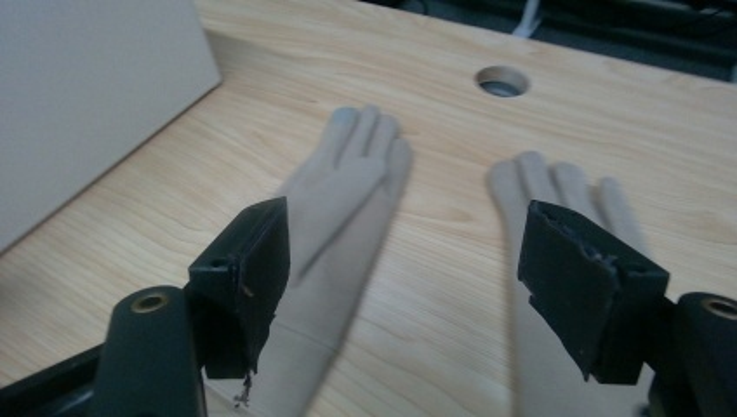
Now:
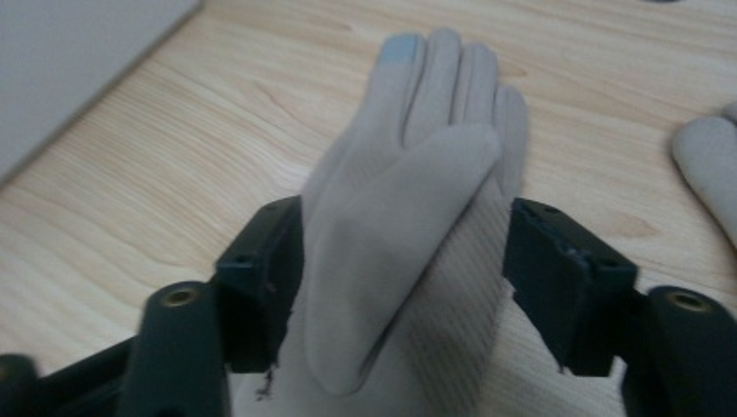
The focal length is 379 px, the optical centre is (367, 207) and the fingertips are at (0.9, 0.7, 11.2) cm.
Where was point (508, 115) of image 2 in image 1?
[398, 154]
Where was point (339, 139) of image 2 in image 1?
[301, 165]
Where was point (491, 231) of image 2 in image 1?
[378, 215]
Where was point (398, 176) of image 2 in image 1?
[329, 182]
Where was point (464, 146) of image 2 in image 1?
[366, 168]
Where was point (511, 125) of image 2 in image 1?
[399, 160]
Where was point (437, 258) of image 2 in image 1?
[346, 223]
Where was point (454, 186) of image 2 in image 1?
[358, 188]
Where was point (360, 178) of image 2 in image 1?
[310, 184]
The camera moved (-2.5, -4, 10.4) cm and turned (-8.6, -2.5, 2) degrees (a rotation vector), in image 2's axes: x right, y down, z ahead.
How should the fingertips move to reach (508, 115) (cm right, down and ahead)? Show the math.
Match in image 1: (398, 154)
Lens distortion: small
Without the rotation = (398, 154) rotated by (8.6, 2.5, -2) degrees = (413, 93)
Shift in x = 413 − 508 = -95 px
Pixels from centre = 413 − 367 = 46 px
Depth = (focal length × move right − pixels from centre × move ahead) / shift = (379 × (-2.5) − 46 × 10.4) / (-95) = (-947.5 − 478.4) / (-95) = -1425.9 / (-95) = 15.0 cm
Right of the camera = (x − centre x) × depth / focal length = (508 − 367) × 15.0 / 379 = 5.6 cm
Down from the camera = (y − centre y) × depth / focal length = (115 − 207) × 15.0 / 379 = -3.6 cm
From the fingertips = (right, down, depth) − fingertips = (5.6, -3.6, 15.0) − (0.9, 0.7, 11.2) = (4.7, -4.3, 3.8) cm
Would the fingertips close on that exact spot? no
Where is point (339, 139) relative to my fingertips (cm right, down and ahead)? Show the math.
Match in image 1: (301, 165)
Lens distortion: small
Without the rotation = (301, 165) rotated by (8.6, 2.5, -2) degrees = (314, 109)
Shift in y = 109 − 139 = -30 px
Pixels from centre = 109 − 207 = -98 px
Depth = (focal length × move down − pixels from centre × move ahead) / shift = (379 × (-4) − (-98) × 10.4) / (-30) = (-1516 − (-1019.2)) / (-30) = -496.8 / (-30) = 16.6 cm
Right of the camera = (x − centre x) × depth / focal length = (339 − 367) × 16.6 / 379 = -1.2 cm
Down from the camera = (y − centre y) × depth / focal length = (139 − 207) × 16.6 / 379 = -3.0 cm
From the fingertips = (right, down, depth) − fingertips = (-1.2, -3.0, 16.6) − (0.9, 0.7, 11.2) = (-2.1, -3.7, 5.4) cm
Would the fingertips close on that exact spot? no
